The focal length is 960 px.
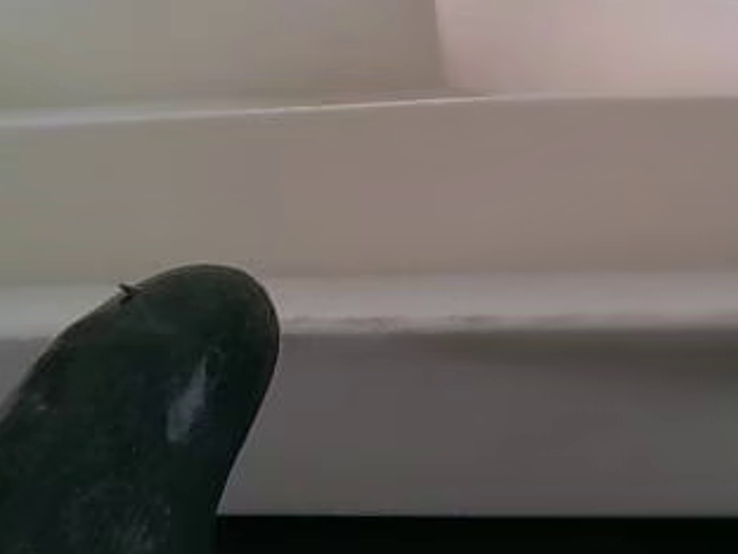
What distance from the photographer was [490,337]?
0.098 meters

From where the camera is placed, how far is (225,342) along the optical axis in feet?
0.288

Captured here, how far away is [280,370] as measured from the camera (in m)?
0.104

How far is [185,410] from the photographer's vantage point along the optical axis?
0.078 m

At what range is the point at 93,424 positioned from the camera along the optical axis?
7.0 cm

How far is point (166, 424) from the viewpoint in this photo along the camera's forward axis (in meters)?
0.075

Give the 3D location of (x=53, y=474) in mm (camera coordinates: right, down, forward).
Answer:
(-20, 13, 66)

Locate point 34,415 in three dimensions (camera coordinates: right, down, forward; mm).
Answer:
(-23, 9, 69)

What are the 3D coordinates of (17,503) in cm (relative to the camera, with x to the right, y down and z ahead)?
(-2.2, 1.4, 6.4)

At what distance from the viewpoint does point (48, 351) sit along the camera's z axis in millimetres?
77

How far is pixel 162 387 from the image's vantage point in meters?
0.077

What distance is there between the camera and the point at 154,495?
72 millimetres
